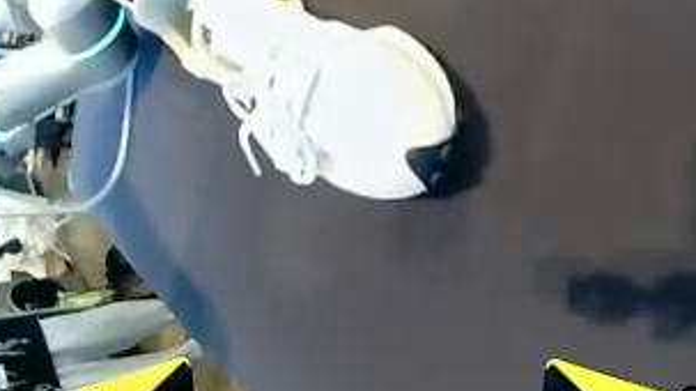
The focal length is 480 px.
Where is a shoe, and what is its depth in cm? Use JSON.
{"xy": [350, 109], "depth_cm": 26.6}
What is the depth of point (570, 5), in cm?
24.4
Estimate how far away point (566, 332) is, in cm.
25.3
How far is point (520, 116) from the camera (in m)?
0.270
